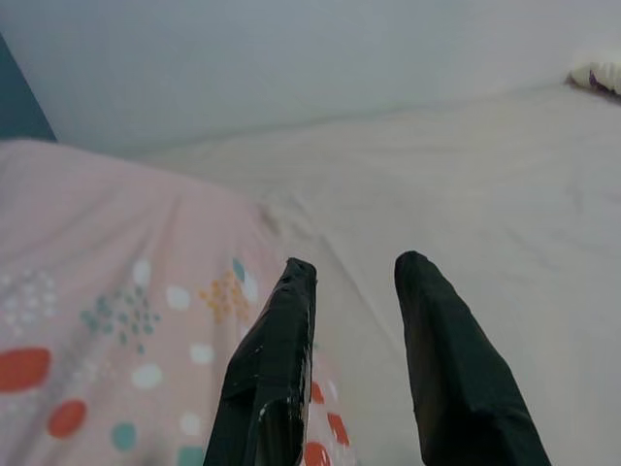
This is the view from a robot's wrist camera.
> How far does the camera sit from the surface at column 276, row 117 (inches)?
34.0 in.
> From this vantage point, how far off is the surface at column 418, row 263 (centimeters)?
9.8 cm.
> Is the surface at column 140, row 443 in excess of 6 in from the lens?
Yes.
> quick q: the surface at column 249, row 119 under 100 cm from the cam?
Yes.
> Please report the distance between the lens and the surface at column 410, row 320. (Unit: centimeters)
8.6 cm.
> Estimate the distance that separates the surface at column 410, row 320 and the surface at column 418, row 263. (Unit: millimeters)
17 mm.
